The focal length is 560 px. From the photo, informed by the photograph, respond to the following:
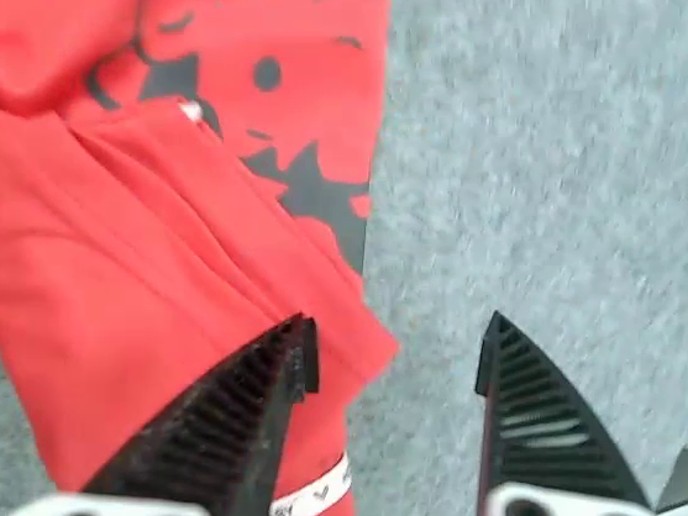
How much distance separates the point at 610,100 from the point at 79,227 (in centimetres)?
21.3

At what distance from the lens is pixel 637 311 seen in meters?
0.284

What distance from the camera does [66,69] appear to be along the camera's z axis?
15.6 centimetres

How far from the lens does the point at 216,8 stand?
0.165 meters

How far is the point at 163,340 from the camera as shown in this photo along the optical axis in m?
0.176

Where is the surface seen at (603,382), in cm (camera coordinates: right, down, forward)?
(13.4, 6.4, 29.0)

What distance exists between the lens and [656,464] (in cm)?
32.5

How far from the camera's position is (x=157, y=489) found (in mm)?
83

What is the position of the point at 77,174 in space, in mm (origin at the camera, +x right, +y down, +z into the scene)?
(-76, -24, 163)

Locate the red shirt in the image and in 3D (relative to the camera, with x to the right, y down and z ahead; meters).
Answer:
(116, 253), at (-0.067, -0.001, 0.168)

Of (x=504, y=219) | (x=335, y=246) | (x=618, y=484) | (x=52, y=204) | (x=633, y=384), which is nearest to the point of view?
(x=618, y=484)

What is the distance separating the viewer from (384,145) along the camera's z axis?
209 mm

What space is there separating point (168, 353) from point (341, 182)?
79mm

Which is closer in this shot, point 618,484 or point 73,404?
point 618,484

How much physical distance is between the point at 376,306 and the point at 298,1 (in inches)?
4.64

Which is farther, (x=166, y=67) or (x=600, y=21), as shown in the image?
(x=600, y=21)

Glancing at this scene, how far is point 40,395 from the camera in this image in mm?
170

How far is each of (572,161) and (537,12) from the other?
0.209 ft
